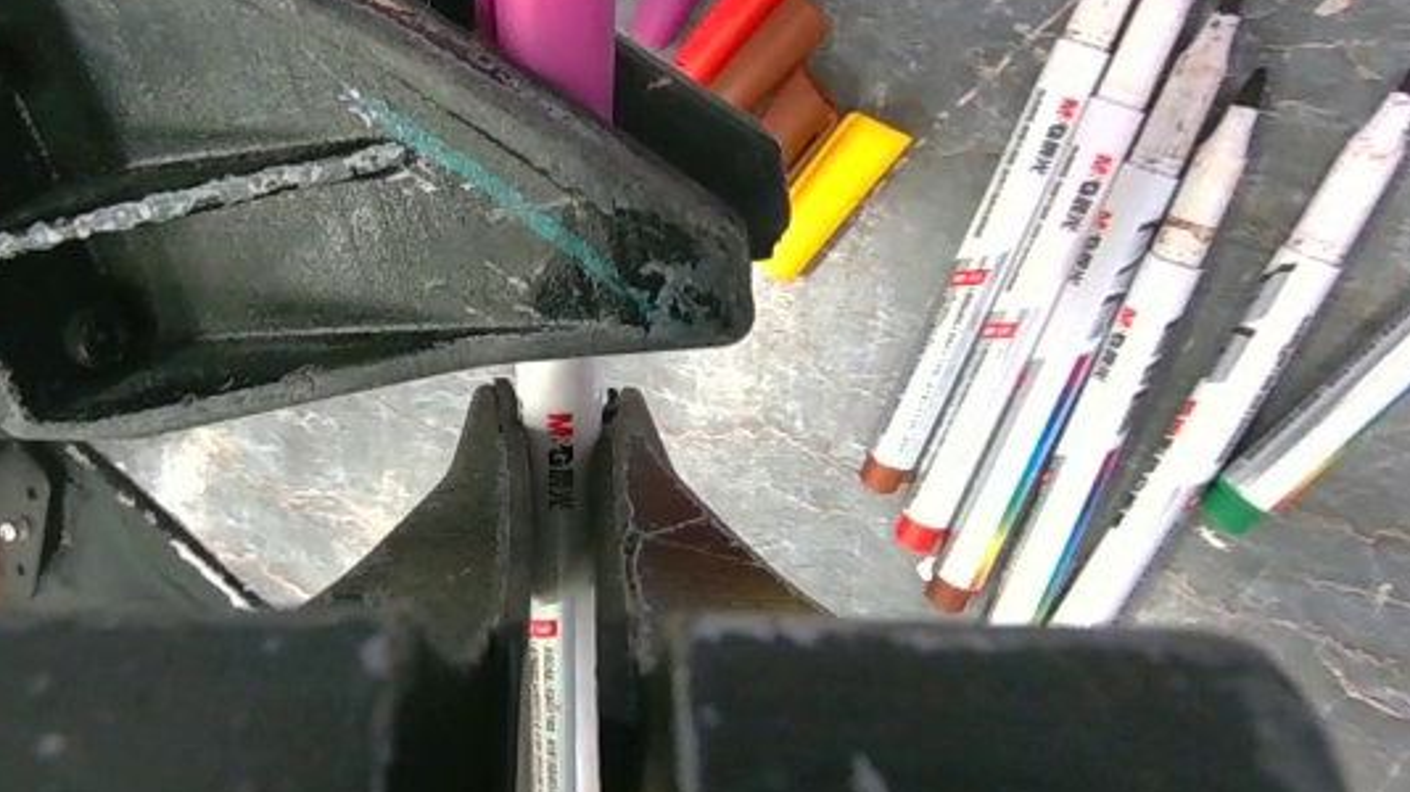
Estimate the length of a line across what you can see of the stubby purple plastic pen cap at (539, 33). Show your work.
Physical size ≈ 1.3 cm
Endpoints: (478, 32), (612, 35)
Size in the image = √((612 - 478)² + (35 - 32)²) = 134 px
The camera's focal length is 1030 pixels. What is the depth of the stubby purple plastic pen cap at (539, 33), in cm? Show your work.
Depth = focal length × physical size / size in the image = 1030 × 1.3 / 134 = 10.0 cm
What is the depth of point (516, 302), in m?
0.102
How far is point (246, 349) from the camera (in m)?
0.113
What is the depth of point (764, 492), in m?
0.248
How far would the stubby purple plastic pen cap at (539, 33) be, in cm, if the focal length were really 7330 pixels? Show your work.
Depth = focal length × physical size / size in the image = 7330 × 1.3 / 134 = 71.1 cm
